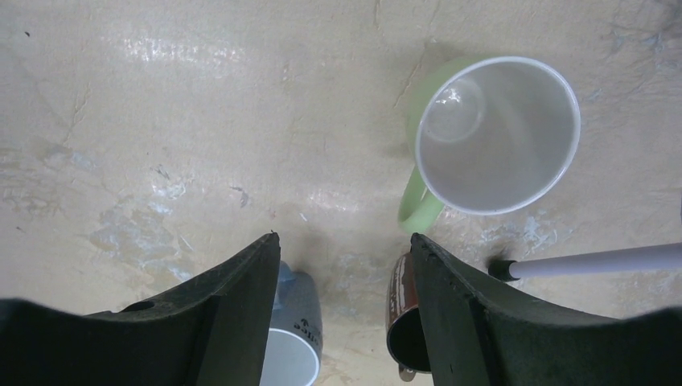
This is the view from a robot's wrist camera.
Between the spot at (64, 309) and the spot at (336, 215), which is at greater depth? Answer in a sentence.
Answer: The spot at (64, 309) is deeper.
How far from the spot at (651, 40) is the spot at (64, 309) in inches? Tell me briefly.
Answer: 22.5 inches or so.
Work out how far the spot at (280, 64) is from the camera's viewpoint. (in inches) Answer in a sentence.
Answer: The spot at (280, 64) sits about 10.2 inches away.
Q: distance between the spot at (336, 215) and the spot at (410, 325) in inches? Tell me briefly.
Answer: approx 4.4 inches
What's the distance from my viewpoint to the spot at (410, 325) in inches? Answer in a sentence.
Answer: Its depth is about 11.5 inches.
